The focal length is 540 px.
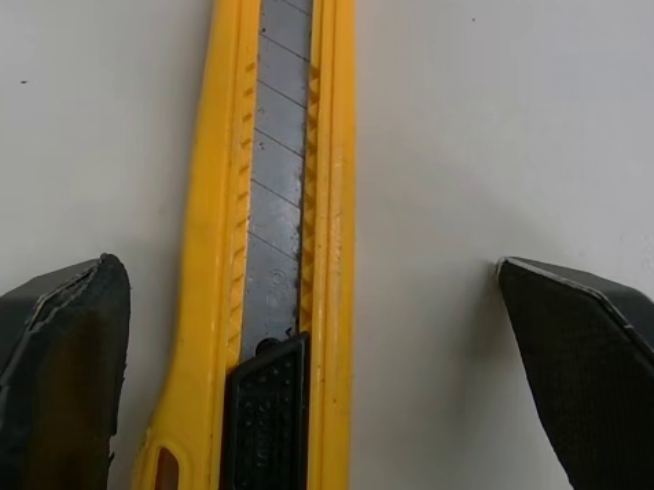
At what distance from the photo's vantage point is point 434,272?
103 millimetres

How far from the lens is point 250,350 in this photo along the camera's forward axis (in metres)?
0.09

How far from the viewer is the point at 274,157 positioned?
9.6cm

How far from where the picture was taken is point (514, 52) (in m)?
0.11

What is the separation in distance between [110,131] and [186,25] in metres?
0.03

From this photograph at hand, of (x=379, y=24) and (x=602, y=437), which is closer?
(x=602, y=437)

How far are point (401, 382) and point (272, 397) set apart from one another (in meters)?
0.03

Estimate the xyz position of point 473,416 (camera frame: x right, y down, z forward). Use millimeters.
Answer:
(26, 30, 97)

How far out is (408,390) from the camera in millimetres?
98

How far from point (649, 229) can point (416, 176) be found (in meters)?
0.05

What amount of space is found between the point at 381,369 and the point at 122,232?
2.14 inches

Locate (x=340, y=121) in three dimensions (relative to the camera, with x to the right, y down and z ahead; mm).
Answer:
(2, -22, 98)

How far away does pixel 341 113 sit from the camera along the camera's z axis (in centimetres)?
9.9

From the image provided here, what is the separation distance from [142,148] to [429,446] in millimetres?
77

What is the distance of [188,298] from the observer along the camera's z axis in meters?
0.09

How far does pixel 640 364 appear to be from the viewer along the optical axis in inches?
2.58

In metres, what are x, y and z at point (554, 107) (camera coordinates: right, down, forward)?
(0.046, -0.028, 0.112)

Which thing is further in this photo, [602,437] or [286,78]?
[286,78]

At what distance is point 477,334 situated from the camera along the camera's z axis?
101 mm

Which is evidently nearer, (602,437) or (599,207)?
(602,437)
